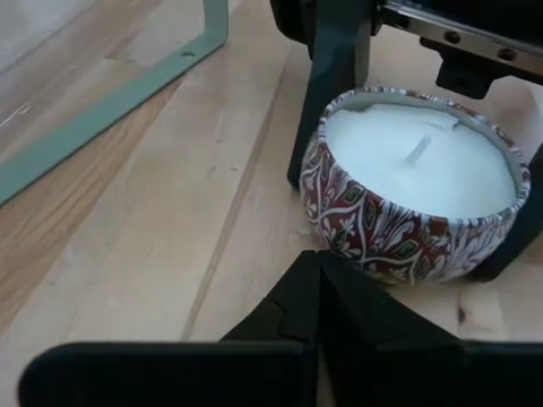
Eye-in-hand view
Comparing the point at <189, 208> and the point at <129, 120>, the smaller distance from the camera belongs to the point at <189, 208>.
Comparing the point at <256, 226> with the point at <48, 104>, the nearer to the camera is the point at <256, 226>.
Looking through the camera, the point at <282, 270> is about 5.0 in away.
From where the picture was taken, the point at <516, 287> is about 4.9 in away.
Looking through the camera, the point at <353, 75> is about 5.3 in away.
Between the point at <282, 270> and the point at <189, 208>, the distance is 1.7 in.
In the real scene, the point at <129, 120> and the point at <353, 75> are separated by 4.2 in, point to point.
